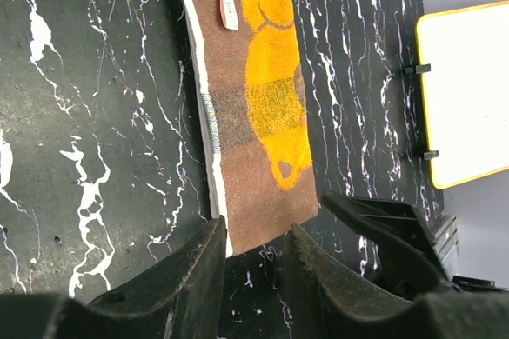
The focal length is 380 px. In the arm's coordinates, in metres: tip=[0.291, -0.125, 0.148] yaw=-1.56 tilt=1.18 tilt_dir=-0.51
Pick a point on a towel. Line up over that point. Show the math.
Towel: at (245, 58)
Where the gripper would land: (93, 216)
Error right in the picture: about 0.116 m
Error up in the picture: about 0.131 m
Picture right, in the arm's axes = (cos(yaw), sin(yaw)) = (cos(-1.56), sin(-1.56)) = (0.011, -1.000)
Picture up, in the arm's axes = (-sin(yaw), cos(yaw)) = (1.000, 0.011)
Move = error right * picture right + error up * picture up = 0.116 * (0.011, -1.000) + 0.131 * (1.000, 0.011) = (0.132, -0.115) m
Goal = tip + move = (0.291, -0.125) + (0.132, -0.115) = (0.423, -0.240) m
Distance to move = sqrt(0.132^2 + (-0.115)^2) = 0.175 m
Lined up before moving (within 0.02 m)? 0.175 >= 0.02, so no
